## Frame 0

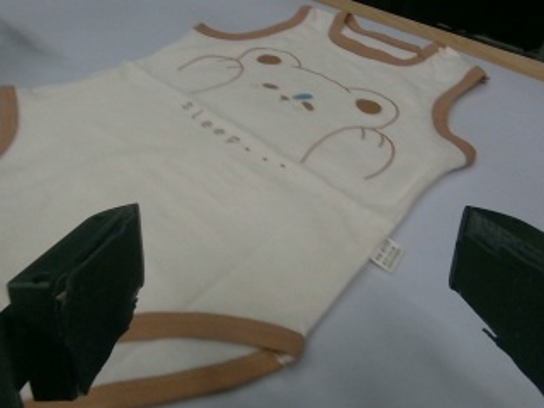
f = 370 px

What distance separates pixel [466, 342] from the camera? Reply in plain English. The z-distance from the camera to pixel [466, 342] is 0.166 meters.
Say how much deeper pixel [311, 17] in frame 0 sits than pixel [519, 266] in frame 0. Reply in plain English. The extra depth of pixel [311, 17] in frame 0 over pixel [519, 266] in frame 0 is 0.349 meters.
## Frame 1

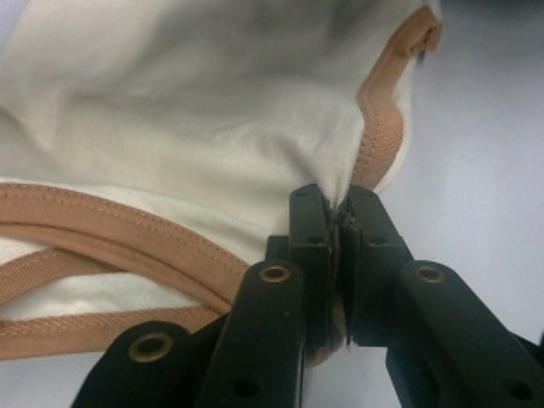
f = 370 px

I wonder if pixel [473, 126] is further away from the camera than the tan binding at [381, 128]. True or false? True.
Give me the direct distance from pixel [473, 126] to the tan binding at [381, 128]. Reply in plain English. Going straight from pixel [473, 126] to the tan binding at [381, 128] covers 0.054 meters.
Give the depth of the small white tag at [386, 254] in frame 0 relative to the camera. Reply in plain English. The camera is separated from the small white tag at [386, 254] in frame 0 by 0.197 meters.
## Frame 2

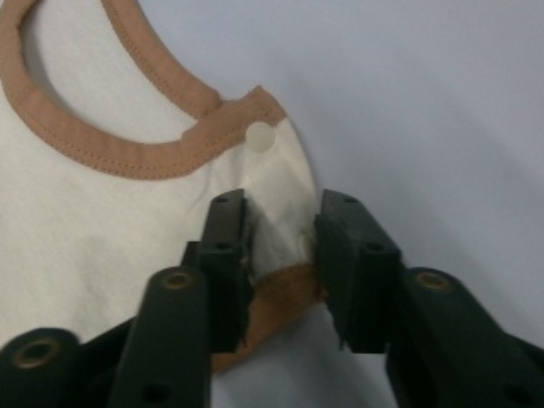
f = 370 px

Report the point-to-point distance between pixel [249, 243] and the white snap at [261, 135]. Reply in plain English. The Euclidean distance from pixel [249, 243] to the white snap at [261, 135] measures 0.032 meters.
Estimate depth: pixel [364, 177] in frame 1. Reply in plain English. Pixel [364, 177] in frame 1 has a depth from the camera of 0.124 meters.
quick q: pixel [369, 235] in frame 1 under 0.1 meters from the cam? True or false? True.
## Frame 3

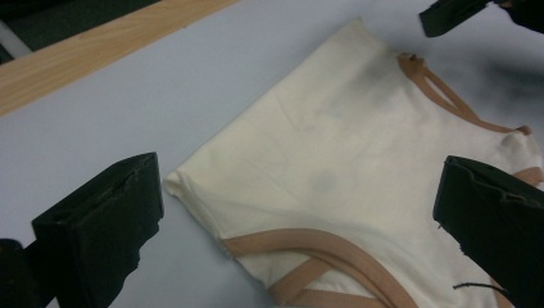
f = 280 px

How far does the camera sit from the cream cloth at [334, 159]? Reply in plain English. The depth of the cream cloth at [334, 159] is 0.228 meters.
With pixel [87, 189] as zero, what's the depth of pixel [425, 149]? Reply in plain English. The distance from the camera to pixel [425, 149] exceeds that to pixel [87, 189] by 0.176 meters.
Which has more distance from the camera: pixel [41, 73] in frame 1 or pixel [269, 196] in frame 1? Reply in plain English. Out of pixel [269, 196] in frame 1 and pixel [41, 73] in frame 1, the one further from the camera is pixel [41, 73] in frame 1.
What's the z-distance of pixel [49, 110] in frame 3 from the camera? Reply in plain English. Relative to the camera, pixel [49, 110] in frame 3 sits at a depth of 0.235 meters.
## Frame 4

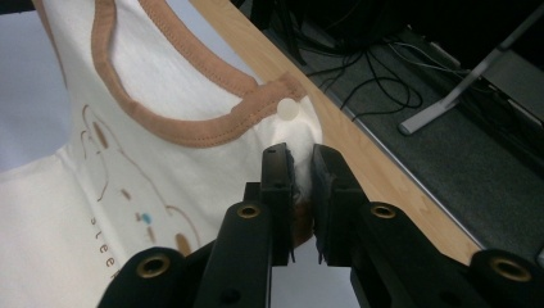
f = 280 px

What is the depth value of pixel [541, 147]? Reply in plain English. The camera's distance to pixel [541, 147] comes out to 1.489 meters.
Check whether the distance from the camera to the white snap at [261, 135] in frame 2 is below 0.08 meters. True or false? False.
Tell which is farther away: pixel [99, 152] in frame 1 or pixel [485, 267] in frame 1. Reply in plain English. Looking at pixel [99, 152] in frame 1 and pixel [485, 267] in frame 1, the one further back is pixel [99, 152] in frame 1.
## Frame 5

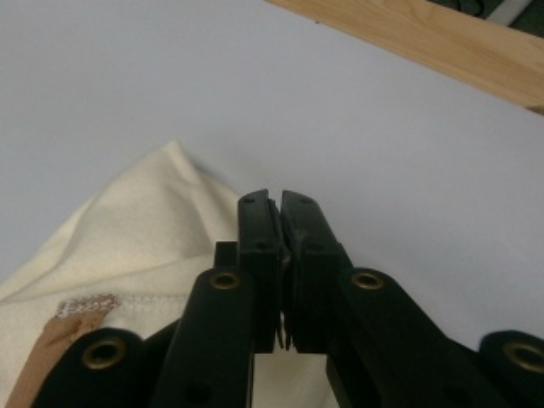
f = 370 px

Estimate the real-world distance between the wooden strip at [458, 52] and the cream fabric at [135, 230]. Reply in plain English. A string stretched from the wooden strip at [458, 52] to the cream fabric at [135, 230] would measure 0.243 meters.
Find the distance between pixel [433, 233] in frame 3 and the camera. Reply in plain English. Relative to the camera, pixel [433, 233] in frame 3 sits at a depth of 0.198 meters.
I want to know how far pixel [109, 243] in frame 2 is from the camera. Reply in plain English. From where the picture was taken, pixel [109, 243] in frame 2 is about 0.107 meters away.
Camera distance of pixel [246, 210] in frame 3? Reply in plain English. The picture puts pixel [246, 210] in frame 3 at a depth of 0.196 meters.
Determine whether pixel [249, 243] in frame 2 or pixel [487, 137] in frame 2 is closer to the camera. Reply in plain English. Of pixel [249, 243] in frame 2 and pixel [487, 137] in frame 2, the lower depth value goes to pixel [249, 243] in frame 2.
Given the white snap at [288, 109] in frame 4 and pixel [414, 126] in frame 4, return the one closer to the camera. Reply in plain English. The white snap at [288, 109] in frame 4 and pixel [414, 126] in frame 4 differ in depth, and the closer of them is the white snap at [288, 109] in frame 4.
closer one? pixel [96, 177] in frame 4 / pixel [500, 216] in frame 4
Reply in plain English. Of pixel [96, 177] in frame 4 and pixel [500, 216] in frame 4, the shallower in depth is pixel [96, 177] in frame 4.
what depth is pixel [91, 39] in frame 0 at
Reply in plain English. The camera is separated from pixel [91, 39] in frame 0 by 0.366 meters.
